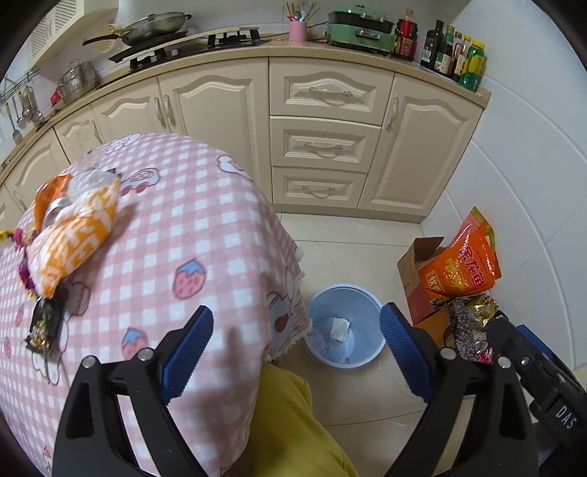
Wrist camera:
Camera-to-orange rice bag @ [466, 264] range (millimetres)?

652 millimeters

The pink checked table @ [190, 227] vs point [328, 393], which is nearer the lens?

The pink checked table @ [190, 227]

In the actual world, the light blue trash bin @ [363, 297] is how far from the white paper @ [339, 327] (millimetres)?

195 millimeters

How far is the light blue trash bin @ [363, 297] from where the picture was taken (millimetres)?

643 millimeters

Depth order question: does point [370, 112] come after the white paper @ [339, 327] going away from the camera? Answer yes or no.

No

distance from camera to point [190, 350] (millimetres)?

83 millimeters

